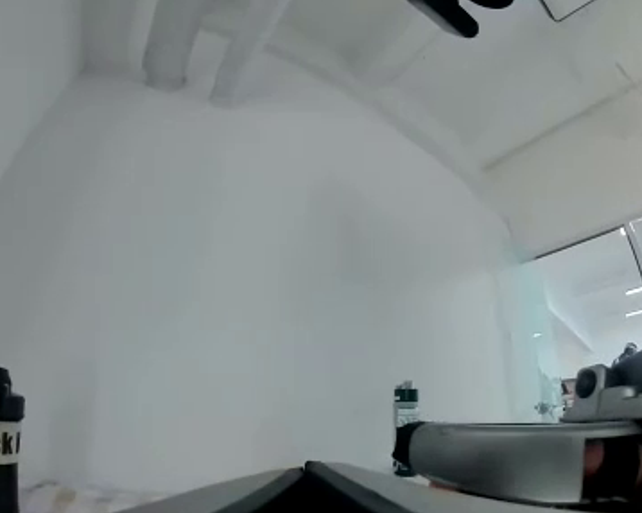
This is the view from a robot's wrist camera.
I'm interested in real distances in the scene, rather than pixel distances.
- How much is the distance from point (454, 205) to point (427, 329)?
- 0.813 metres
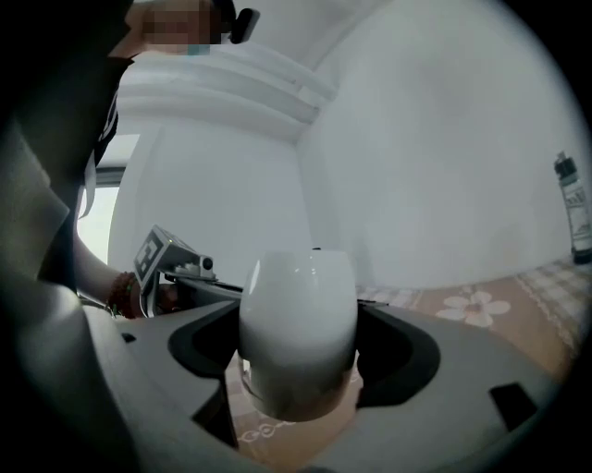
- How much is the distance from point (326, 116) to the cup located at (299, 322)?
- 1.033 metres
